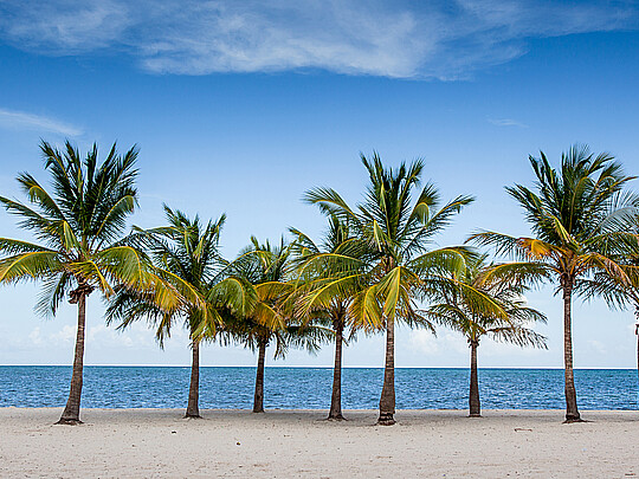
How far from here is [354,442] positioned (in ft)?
45.7

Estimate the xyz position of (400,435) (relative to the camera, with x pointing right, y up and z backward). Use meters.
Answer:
(1.89, -4.57, -15.41)

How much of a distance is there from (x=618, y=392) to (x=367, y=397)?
1038 inches

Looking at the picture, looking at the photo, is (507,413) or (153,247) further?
(507,413)

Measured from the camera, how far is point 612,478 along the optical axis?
8.94 metres

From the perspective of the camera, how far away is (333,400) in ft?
68.5

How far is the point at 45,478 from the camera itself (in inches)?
372

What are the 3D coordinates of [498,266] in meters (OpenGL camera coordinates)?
(4.91, -0.75, -17.99)

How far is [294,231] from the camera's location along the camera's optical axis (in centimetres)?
1975

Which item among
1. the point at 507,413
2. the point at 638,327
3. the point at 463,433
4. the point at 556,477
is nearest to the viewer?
the point at 556,477

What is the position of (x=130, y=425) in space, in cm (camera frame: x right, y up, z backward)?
(-516, -510, -1861)

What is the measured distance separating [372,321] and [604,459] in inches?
279

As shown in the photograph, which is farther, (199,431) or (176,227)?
(176,227)

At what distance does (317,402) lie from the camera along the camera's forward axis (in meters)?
44.8

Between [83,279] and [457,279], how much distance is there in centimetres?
1017

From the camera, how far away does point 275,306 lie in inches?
808

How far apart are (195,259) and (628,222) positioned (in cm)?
1250

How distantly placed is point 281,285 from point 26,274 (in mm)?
7029

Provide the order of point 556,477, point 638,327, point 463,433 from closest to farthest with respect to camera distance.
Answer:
1. point 556,477
2. point 463,433
3. point 638,327

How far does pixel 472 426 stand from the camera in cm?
1806

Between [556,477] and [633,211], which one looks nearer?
[556,477]

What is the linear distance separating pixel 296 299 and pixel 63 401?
101 ft

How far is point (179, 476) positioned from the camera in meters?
9.67
